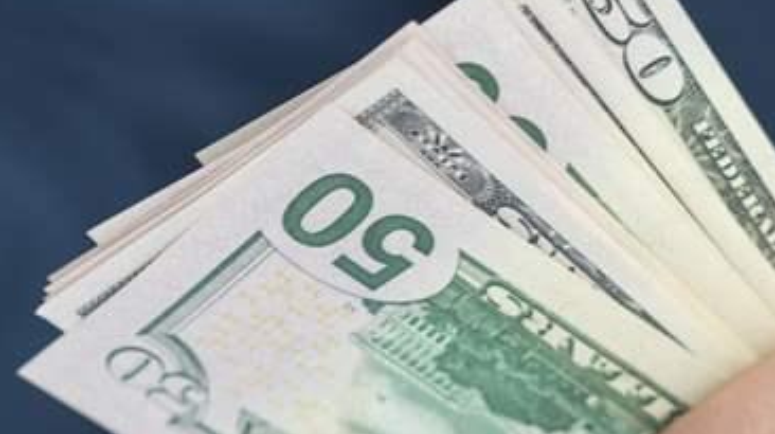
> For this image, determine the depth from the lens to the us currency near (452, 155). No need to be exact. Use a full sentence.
From the look of it, the us currency near (452, 155) is 17 inches from the camera.
